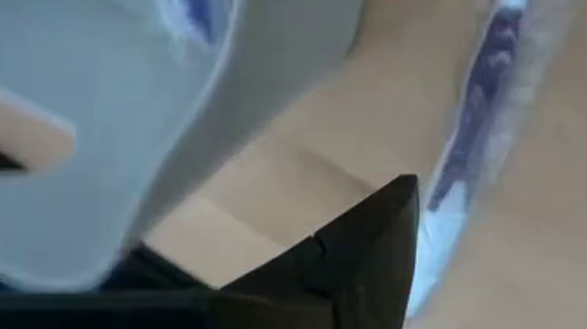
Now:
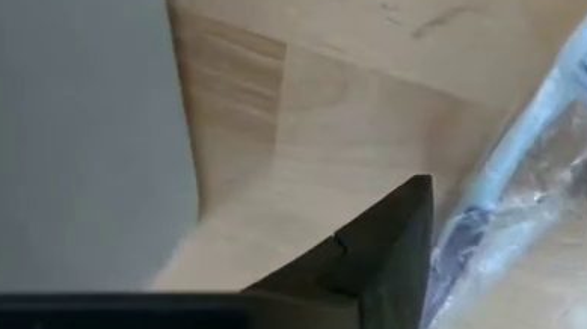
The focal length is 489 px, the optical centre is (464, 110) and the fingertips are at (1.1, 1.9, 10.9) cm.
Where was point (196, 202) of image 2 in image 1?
[351, 38]
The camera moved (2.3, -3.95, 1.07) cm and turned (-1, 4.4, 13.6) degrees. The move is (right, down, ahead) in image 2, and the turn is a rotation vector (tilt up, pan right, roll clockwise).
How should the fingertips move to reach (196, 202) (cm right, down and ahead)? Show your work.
In image 1: (351, 38)
Lens distortion: small
Corrected for the turn = (351, 38) rotated by (1, -4.4, -13.6) degrees = (295, 61)
Parallax in y = 61 - 202 = -141 px
Pixels from centre = 61 - 110 = -49 px
Depth = (focal length × move down - pixels from centre × move ahead) / parallax = (489 × (-3.95) - (-49) × 1.07) / (-141) = (-1931.55 - (-52.43)) / (-141) = -1879.12 / (-141) = 13.3 cm
Right of the camera = (x - centre x) × depth / focal length = (196 - 464) × 13.3 / 489 = -7.3 cm
Down from the camera = (y - centre y) × depth / focal length = (202 - 110) × 13.3 / 489 = 2.5 cm
Offset = (right, down, depth) - fingertips = (-7.3, 2.5, 13.3) - (1.1, 1.9, 10.9) = (-8.4, 0.6, 2.4) cm
If I closed now, would that point be between the fingertips? no
